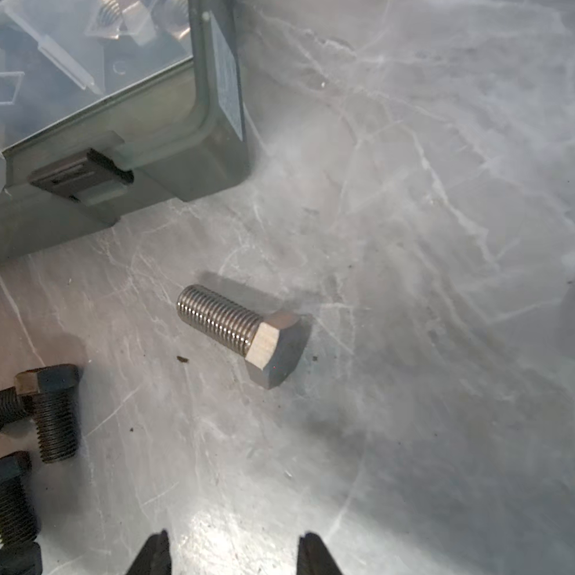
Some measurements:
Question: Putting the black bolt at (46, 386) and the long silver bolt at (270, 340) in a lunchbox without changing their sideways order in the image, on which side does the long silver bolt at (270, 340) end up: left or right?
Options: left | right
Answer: right

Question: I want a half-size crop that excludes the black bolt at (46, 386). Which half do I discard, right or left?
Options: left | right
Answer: left

